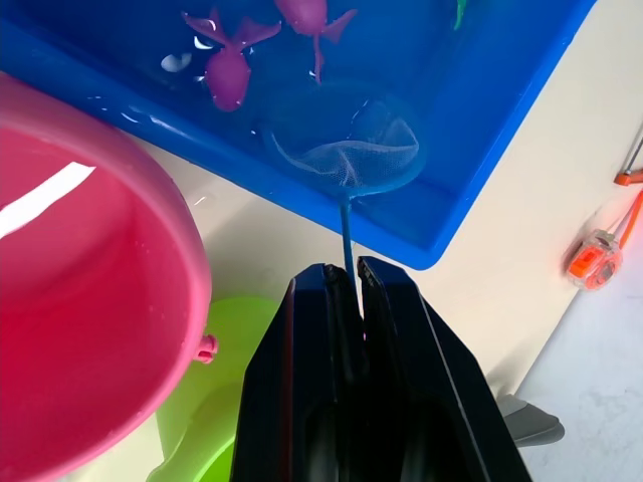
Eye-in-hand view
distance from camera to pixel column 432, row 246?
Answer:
0.190 meters
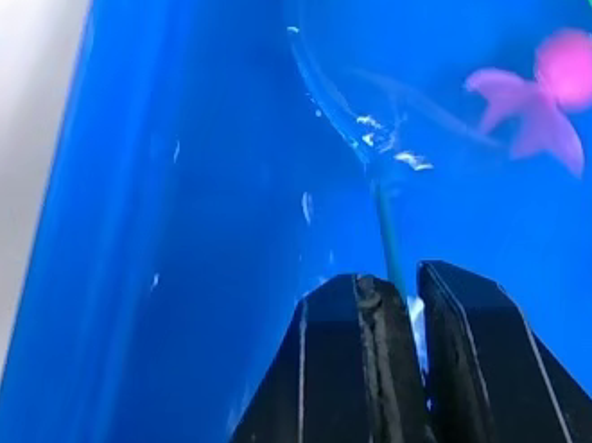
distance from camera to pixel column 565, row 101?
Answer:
0.169 meters
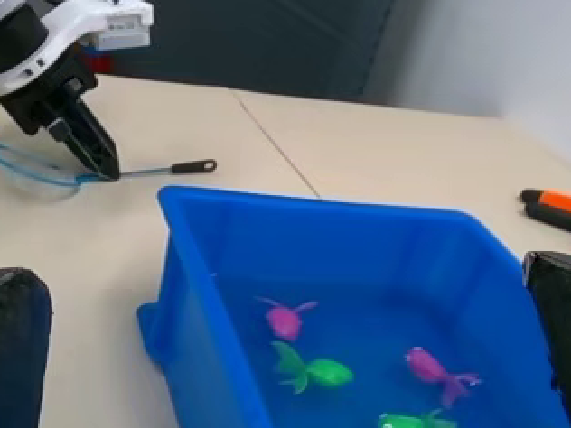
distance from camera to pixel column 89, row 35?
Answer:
0.466 meters
